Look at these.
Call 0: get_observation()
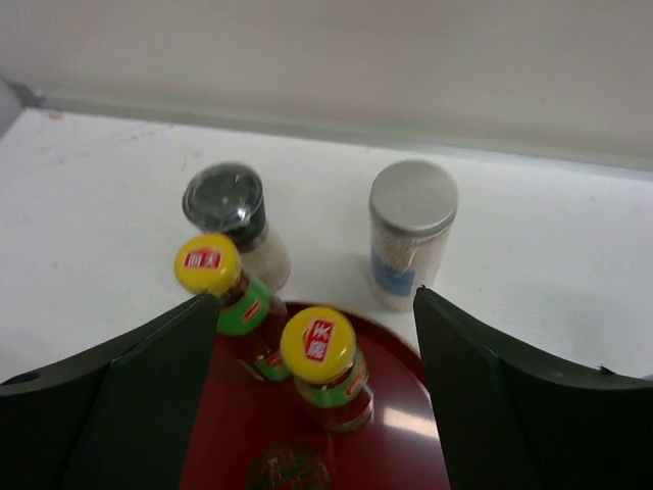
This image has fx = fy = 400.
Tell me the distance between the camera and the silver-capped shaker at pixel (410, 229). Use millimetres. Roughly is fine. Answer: about 255 mm
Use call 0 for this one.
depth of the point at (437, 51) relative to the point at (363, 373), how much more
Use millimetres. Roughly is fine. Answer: about 164 mm
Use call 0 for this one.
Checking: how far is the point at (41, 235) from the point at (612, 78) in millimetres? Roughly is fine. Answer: about 624 mm
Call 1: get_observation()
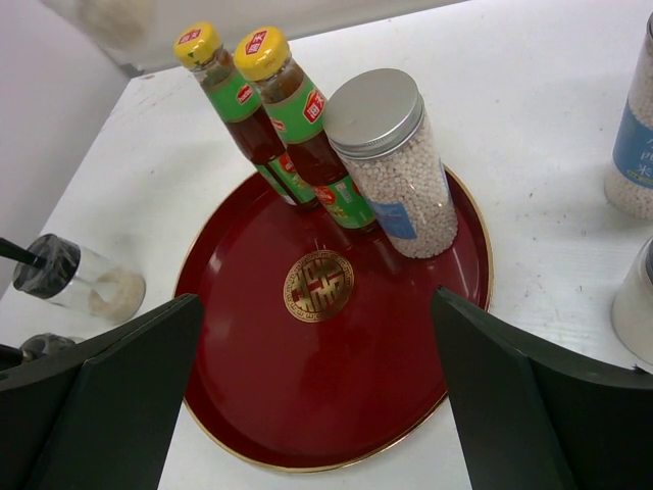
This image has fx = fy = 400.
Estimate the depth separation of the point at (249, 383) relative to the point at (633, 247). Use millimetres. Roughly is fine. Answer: about 73 mm
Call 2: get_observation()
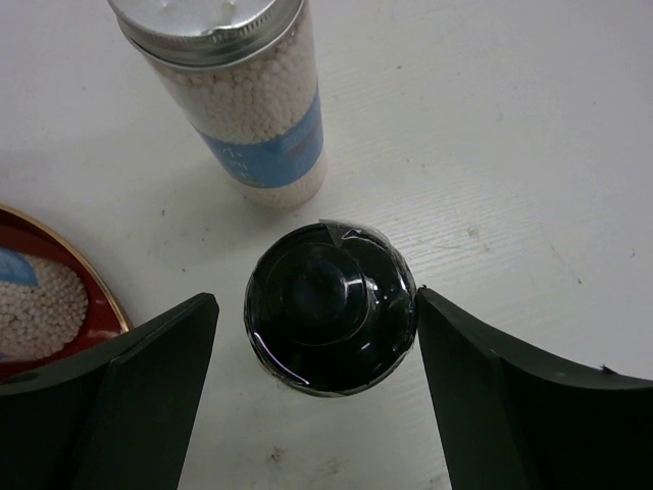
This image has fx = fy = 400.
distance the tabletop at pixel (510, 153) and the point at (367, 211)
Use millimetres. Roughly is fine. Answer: about 99 mm
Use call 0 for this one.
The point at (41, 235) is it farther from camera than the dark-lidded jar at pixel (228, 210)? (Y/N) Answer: Y
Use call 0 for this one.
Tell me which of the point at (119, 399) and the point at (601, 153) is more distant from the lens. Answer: the point at (601, 153)
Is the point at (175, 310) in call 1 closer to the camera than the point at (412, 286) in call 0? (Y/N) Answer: Y
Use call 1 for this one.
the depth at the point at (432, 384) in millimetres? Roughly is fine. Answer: about 287 mm
